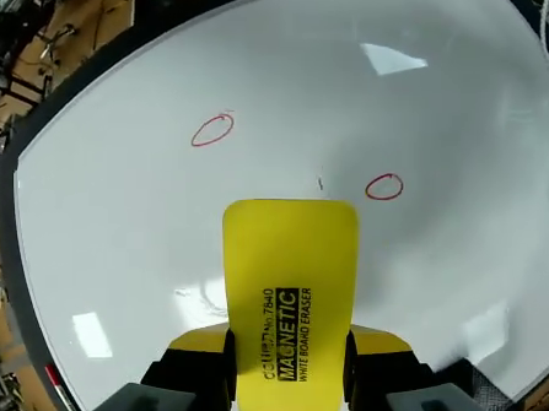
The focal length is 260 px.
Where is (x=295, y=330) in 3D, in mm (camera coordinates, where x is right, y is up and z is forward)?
(7, -45, 85)

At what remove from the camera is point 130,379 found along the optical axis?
0.214m

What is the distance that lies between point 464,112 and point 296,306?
238 mm

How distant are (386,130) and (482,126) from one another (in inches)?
4.29

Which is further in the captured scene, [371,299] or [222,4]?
[222,4]

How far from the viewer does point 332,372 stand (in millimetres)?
84

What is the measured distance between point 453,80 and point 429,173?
0.111 metres

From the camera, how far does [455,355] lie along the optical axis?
0.559 feet

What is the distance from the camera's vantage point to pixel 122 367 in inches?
8.54

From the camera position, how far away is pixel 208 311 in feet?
0.680

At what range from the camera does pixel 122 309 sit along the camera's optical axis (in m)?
0.220

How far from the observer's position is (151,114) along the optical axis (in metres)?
0.232

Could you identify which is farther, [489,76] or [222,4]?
[222,4]

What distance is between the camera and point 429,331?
178 mm

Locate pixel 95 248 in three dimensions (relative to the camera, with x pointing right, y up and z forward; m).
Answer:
(-0.196, -0.044, 0.230)

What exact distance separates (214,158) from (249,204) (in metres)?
0.138

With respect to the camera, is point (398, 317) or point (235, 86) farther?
point (235, 86)

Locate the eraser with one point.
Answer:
(291,282)
